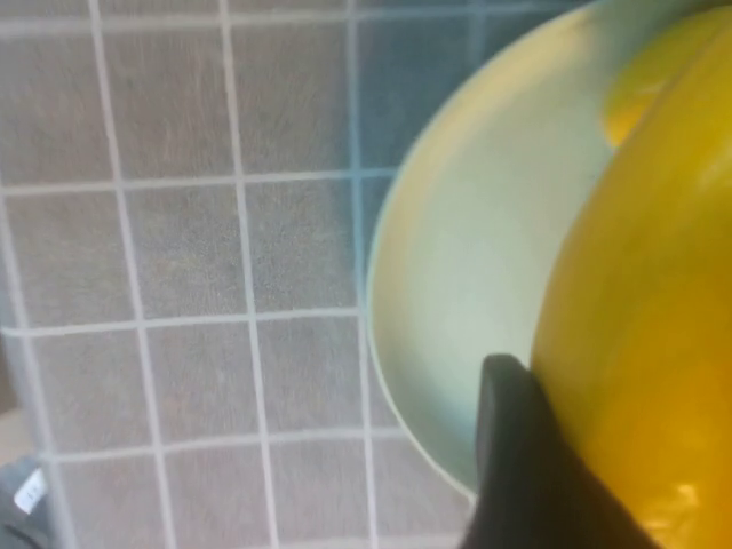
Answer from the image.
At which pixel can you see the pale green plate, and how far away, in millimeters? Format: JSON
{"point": [458, 262], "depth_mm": 268}
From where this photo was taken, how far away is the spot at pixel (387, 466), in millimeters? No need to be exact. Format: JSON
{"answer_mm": 294}
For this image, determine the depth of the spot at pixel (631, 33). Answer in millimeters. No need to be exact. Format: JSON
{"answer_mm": 236}
